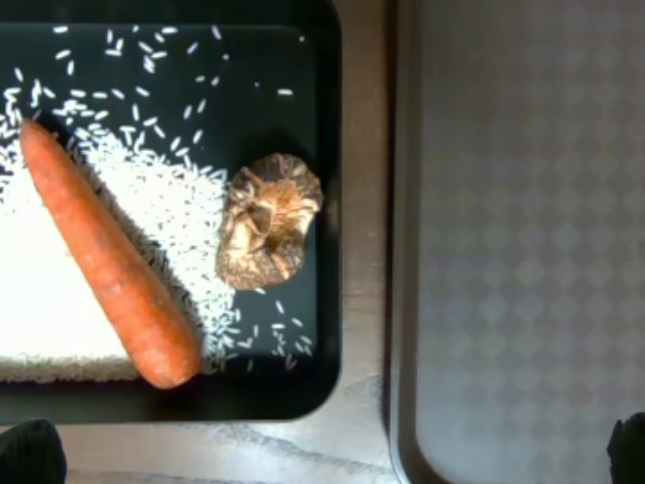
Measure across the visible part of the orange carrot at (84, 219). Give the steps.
True span ≈ 13.6 cm
Edges: (24, 123), (184, 380)
Span in pixels = sqrt((184 - 24)^2 + (380 - 123)^2) = 303 px
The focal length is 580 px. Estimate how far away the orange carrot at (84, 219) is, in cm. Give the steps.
Depth = focal length * true span / span in pixels = 580 * 13.6 / 303 = 26.0 cm
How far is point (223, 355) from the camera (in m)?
0.283
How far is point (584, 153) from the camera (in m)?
0.286
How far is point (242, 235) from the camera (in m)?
0.256
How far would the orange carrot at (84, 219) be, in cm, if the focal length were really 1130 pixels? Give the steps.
Depth = focal length * true span / span in pixels = 1130 * 13.6 / 303 = 50.7 cm
